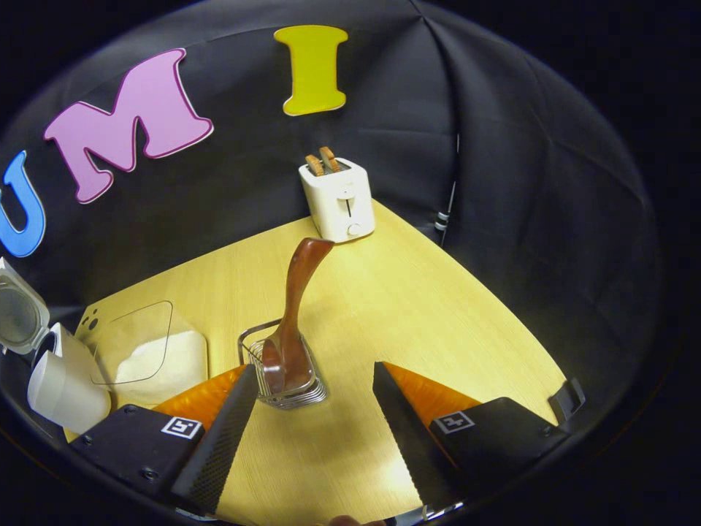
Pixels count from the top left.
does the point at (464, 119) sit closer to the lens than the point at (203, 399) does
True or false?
False
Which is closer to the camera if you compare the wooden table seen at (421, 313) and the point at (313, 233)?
wooden table seen at (421, 313)
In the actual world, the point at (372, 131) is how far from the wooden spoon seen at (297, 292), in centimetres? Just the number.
52.3
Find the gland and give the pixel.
Can't see any gland
